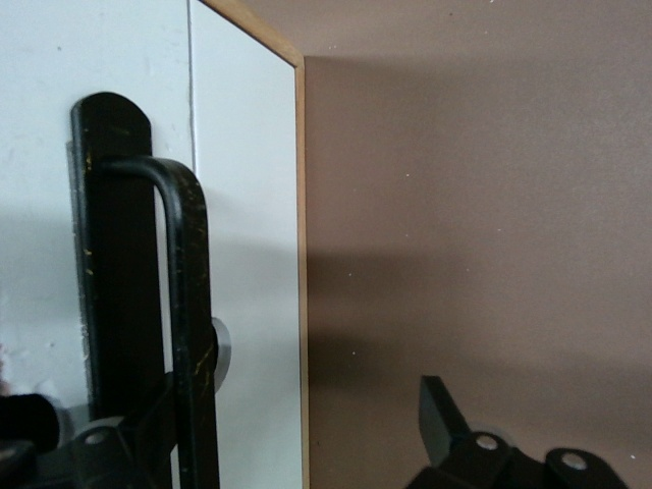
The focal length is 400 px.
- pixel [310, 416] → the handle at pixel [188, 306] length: 210 millimetres
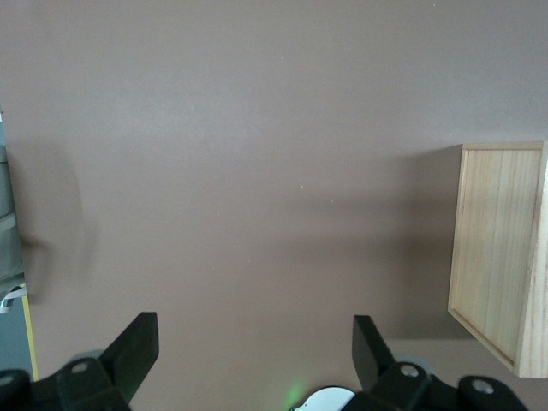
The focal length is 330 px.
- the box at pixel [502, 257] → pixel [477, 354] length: 310 millimetres
